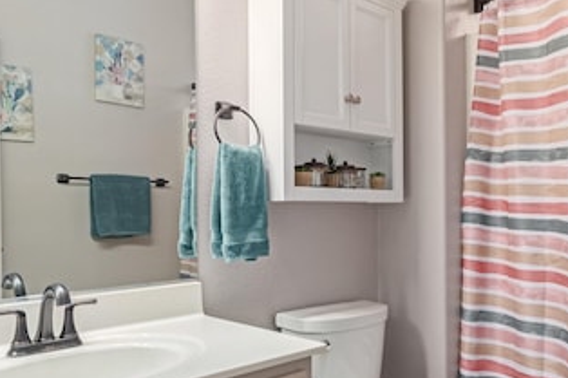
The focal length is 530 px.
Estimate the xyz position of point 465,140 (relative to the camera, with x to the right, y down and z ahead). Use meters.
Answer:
(0.73, -0.19, 2.04)

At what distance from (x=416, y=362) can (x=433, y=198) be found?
0.66 metres

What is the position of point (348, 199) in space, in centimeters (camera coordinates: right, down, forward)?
(23, 4, 183)

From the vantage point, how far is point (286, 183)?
166 cm

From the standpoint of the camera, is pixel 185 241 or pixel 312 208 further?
pixel 312 208

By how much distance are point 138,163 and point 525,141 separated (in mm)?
1327

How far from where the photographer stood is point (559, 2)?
1763mm

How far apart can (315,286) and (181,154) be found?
726 mm

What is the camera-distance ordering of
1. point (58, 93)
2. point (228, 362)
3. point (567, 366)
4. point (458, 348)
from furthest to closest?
point (458, 348) > point (567, 366) > point (58, 93) > point (228, 362)

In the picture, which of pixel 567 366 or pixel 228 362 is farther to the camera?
pixel 567 366

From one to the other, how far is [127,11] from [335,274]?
1.16 metres

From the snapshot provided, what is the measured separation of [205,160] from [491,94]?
1108 millimetres

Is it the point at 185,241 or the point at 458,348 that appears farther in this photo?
the point at 458,348

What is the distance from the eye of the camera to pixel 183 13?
1.64 m

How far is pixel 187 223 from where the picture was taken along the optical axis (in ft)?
5.28

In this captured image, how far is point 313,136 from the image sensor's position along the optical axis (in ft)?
6.25

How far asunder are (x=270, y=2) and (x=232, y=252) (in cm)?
80

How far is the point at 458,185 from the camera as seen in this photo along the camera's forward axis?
2005 mm

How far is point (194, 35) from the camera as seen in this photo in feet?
5.43

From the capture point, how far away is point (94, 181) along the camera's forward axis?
1464 millimetres

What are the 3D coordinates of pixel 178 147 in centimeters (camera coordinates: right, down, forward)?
(-31, -12, 161)

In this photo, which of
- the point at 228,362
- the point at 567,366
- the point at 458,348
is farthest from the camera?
the point at 458,348

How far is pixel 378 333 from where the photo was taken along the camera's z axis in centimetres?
186
